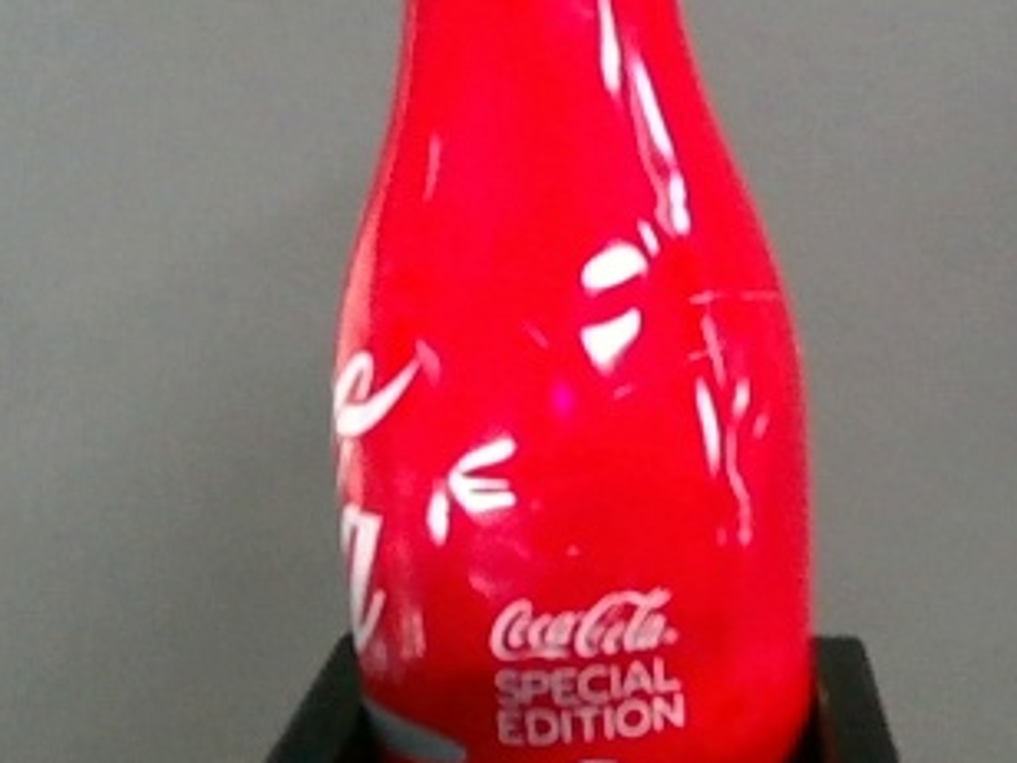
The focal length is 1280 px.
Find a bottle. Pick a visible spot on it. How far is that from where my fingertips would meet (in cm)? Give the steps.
Where the fingertips would meet: pixel (585, 700), depth ≈ 15.5 cm
Bottle: pixel (572, 483), depth ≈ 10.9 cm
Forward = object depth − fingertip depth = 10.9 − 15.5 = -4.6 cm
Right of the fingertips ≈ 0.2 cm
Down from the fingertips ≈ -3.4 cm
Total distance = √(forward² + right² + down²) = √((-4.6)² + 0.2² + (-3.4)²) = 5.7 cm
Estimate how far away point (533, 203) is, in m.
0.11
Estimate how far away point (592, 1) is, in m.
0.12
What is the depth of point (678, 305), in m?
0.11
